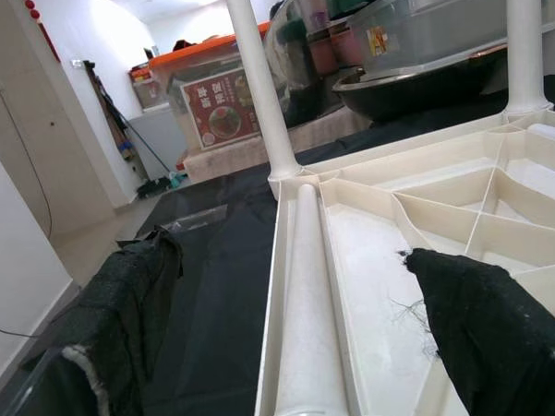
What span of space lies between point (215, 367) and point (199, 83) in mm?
881

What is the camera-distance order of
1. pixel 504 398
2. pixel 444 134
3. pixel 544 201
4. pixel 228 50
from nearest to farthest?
pixel 504 398 → pixel 544 201 → pixel 444 134 → pixel 228 50

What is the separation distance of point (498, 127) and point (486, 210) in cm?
18.5

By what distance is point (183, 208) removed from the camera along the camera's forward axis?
2.108 feet

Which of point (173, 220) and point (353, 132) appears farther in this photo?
point (353, 132)

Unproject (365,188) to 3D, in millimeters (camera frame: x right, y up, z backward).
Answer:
(100, 22, -430)

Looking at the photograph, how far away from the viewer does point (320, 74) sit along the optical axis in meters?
1.07

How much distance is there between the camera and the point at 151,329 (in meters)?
0.08

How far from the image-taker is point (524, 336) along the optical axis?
6.3 centimetres

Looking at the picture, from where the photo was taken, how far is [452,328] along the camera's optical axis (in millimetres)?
83

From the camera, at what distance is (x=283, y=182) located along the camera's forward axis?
1.686 ft

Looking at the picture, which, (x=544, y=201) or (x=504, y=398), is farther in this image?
(x=544, y=201)

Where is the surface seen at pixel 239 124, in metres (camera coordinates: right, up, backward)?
(-0.105, 0.235, -1.055)

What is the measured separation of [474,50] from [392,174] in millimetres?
348

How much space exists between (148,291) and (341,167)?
46.7 cm

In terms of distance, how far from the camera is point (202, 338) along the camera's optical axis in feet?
1.01

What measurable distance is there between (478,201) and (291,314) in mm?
219

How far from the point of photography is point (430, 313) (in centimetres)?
9.4

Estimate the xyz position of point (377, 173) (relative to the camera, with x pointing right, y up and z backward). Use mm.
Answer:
(127, 44, -482)

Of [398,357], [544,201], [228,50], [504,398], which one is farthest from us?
[228,50]

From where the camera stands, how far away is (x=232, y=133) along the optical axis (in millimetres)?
1064

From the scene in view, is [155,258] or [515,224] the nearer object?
[155,258]
